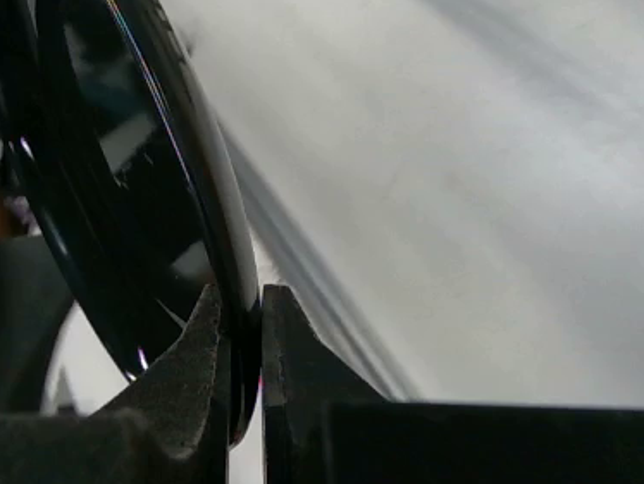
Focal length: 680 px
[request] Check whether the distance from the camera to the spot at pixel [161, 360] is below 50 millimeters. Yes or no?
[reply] No.
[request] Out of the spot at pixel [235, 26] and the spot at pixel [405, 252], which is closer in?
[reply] spot at pixel [405, 252]
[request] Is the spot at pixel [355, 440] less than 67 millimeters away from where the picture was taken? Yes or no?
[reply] Yes.
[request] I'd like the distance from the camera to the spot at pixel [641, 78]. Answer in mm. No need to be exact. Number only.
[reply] 293
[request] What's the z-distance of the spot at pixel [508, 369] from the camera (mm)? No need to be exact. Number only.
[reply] 358
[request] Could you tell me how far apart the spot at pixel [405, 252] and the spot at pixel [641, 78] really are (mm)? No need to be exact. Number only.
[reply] 162
